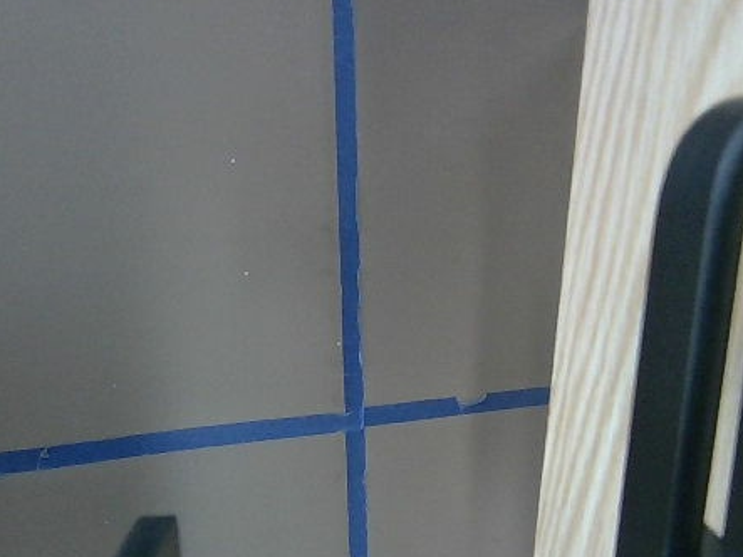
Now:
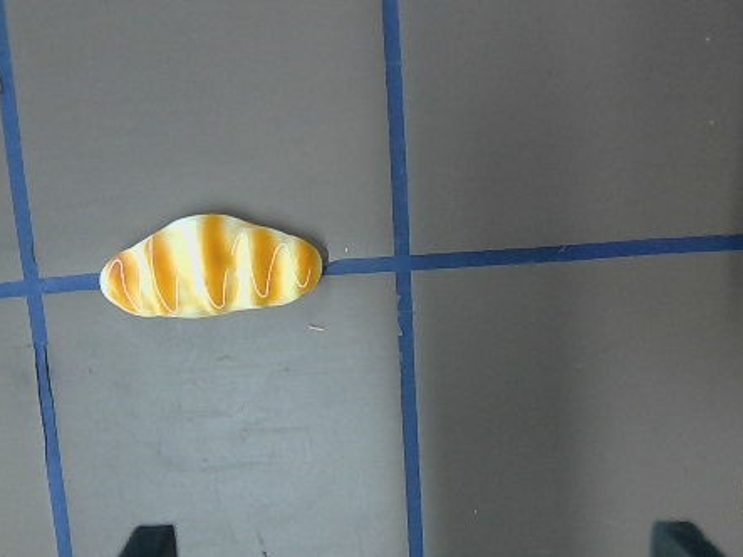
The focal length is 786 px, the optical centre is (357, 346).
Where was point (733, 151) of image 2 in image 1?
[278, 311]
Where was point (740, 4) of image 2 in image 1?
[275, 115]
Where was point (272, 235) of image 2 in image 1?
out of view
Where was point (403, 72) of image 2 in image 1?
out of view
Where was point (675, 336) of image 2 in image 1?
[216, 553]
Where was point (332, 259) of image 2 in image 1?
out of view
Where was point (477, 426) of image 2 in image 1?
out of view
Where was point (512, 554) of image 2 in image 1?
out of view
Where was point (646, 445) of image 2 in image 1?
out of view
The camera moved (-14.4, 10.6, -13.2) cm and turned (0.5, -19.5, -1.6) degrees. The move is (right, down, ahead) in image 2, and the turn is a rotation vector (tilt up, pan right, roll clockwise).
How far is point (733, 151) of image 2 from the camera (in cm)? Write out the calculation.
In image 1: (278, 311)
Lens distortion: small
Without the rotation = (278, 311) rotated by (-0.5, 19.5, 1.6) degrees = (550, 319)
Disparity in x = 550 − 733 = -183 px
Pixels from centre = 550 − 357 = 193 px
Depth = (focal length × move right − pixels from centre × move ahead) / disparity = (786 × (-14.4) − 193 × (-13.2)) / (-183) = (-11318.4 − (-2547.6)) / (-183) = -8770.8 / (-183) = 47.9 cm
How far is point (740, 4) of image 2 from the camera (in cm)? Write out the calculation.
In image 1: (275, 115)
Lens distortion: small
Without the rotation = (275, 115) rotated by (-0.5, 19.5, 1.6) degrees = (553, 119)
Disparity in x = 553 − 740 = -187 px
Pixels from centre = 553 − 357 = 196 px
Depth = (focal length × move right − pixels from centre × move ahead) / disparity = (786 × (-14.4) − 196 × (-13.2)) / (-187) = (-11318.4 − (-2587.2)) / (-187) = -8731.2 / (-187) = 46.7 cm
